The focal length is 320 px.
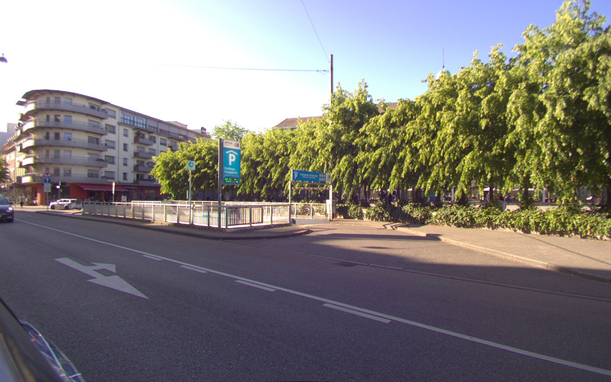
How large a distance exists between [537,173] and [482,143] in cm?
244

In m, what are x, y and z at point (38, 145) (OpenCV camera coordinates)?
(-41.49, -6.87, 50.17)

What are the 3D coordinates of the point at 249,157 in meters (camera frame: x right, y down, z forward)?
(-4.74, -2.87, 29.15)

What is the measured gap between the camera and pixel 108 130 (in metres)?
59.0

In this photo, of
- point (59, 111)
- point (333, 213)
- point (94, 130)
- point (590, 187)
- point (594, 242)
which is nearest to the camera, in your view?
point (594, 242)

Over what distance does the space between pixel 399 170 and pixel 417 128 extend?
2292 millimetres

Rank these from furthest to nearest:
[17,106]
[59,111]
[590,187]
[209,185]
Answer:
[17,106]
[59,111]
[209,185]
[590,187]

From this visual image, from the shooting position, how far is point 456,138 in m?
13.9

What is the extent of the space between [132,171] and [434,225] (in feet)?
208

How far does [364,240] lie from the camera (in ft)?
38.2

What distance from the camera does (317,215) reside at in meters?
23.7

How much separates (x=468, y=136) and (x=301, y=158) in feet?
41.0

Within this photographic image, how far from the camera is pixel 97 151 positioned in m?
54.9

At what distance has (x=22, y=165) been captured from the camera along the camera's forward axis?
56.3 metres

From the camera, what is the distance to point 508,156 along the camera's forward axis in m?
12.7

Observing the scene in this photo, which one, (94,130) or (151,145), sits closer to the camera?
(94,130)

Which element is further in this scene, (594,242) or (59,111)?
(59,111)

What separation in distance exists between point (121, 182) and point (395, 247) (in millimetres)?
63634

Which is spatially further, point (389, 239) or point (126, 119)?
point (126, 119)

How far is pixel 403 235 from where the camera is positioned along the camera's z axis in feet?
41.9

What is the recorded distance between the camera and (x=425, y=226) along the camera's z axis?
15438mm

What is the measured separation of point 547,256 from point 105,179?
209 ft

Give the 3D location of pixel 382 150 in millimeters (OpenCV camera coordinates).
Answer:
(4335, -2038, 16796)
